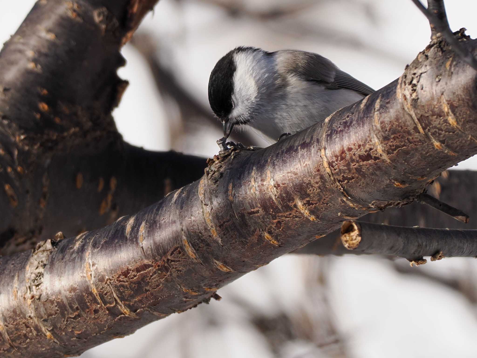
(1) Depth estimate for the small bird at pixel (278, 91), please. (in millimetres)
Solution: around 318 millimetres
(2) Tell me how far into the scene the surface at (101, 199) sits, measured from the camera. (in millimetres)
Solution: around 313 millimetres
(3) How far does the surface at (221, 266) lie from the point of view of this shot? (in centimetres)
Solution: around 22.5 centimetres
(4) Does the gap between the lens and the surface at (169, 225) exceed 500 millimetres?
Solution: no
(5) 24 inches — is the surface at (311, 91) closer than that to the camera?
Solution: yes
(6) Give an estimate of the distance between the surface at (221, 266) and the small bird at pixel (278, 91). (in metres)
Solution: around 0.118 metres
